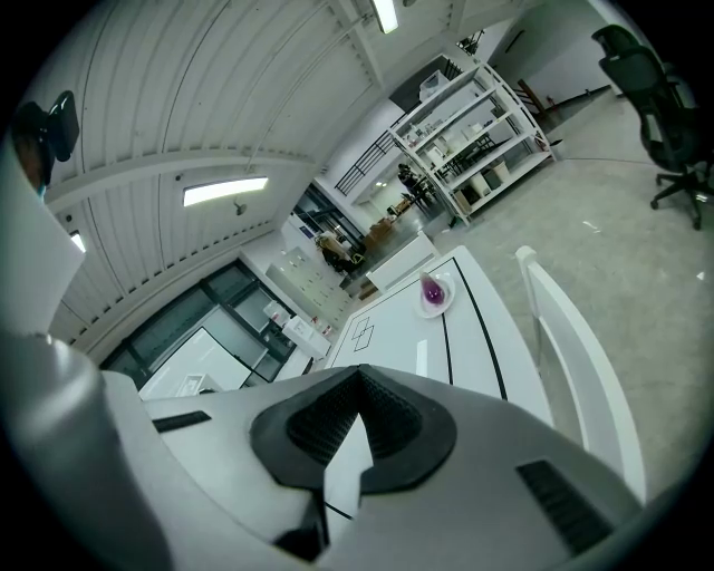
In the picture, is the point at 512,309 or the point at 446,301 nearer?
the point at 446,301

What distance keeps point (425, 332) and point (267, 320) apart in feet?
10.159

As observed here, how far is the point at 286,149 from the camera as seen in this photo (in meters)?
2.052

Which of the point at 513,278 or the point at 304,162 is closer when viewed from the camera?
the point at 513,278

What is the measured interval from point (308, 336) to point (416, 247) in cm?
229.9

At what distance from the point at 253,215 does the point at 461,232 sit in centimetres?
355.7

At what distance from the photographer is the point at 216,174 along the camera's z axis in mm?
1387

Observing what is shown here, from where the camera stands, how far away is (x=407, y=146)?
1881 millimetres

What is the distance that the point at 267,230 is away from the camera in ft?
11.008

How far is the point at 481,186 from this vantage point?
191.7 centimetres

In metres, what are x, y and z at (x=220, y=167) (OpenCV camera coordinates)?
(-1.589, -1.340, 1.360)

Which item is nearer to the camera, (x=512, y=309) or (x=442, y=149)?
(x=512, y=309)

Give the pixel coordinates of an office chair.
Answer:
[657,100]

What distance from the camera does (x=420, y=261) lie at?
762mm

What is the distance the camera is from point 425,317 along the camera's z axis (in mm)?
386

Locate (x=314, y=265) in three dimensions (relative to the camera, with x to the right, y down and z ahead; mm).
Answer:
(-931, -391, 3363)

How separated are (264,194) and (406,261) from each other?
9.711 feet

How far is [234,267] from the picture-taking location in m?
2.826
